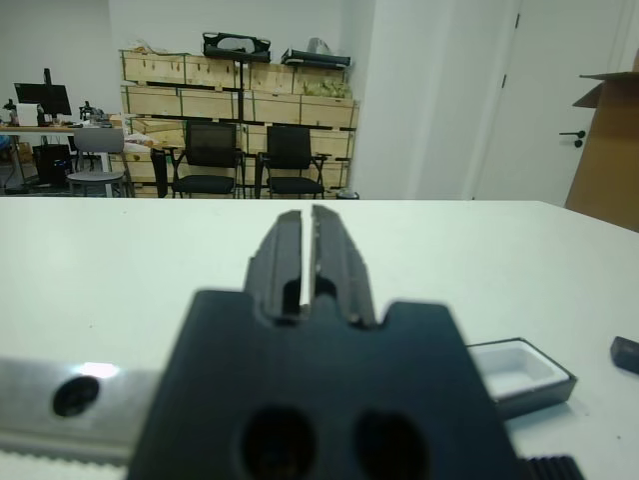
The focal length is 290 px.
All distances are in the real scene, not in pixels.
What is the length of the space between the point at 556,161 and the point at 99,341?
291.9cm

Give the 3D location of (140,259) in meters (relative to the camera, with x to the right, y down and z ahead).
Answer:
(-0.201, 0.022, 0.367)

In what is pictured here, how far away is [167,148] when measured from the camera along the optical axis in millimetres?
2434

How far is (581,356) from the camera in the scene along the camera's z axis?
10.06 inches

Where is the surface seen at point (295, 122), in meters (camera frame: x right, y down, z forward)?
(-0.066, -1.132, 2.801)

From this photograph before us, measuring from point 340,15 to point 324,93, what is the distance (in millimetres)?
933

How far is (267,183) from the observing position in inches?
100.29

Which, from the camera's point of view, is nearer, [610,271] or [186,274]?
[186,274]

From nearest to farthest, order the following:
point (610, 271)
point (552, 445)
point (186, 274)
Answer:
point (552, 445) < point (186, 274) < point (610, 271)

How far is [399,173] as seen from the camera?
2.98 metres

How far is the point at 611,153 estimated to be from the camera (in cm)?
159.5

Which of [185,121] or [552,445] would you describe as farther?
[185,121]

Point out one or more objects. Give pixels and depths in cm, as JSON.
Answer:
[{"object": "box", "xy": [520, 372], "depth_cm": 22.0}, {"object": "table", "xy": [150, 260], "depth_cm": 36.6}]

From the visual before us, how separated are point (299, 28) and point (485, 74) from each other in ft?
6.19

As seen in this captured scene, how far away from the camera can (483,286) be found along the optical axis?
14.48 inches

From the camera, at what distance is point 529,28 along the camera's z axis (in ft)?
7.70

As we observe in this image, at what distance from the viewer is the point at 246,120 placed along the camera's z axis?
8.862 feet

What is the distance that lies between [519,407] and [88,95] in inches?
168.96
